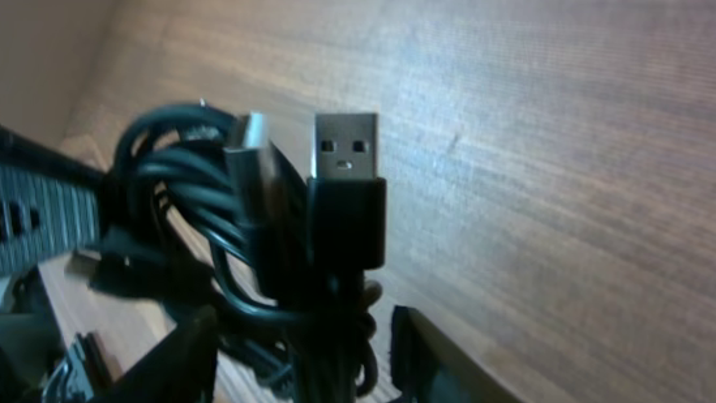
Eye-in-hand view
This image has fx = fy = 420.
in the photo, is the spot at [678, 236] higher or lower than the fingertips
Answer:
higher
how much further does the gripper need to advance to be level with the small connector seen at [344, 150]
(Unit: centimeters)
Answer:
0.6 centimeters
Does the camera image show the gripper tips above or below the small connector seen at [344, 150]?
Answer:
below
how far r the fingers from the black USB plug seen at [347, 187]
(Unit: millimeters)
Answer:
35 millimeters
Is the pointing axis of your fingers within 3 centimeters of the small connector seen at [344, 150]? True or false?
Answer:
false
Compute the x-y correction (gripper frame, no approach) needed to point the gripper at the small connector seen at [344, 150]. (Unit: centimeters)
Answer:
right by 0.7 centimeters, up by 4.0 centimeters
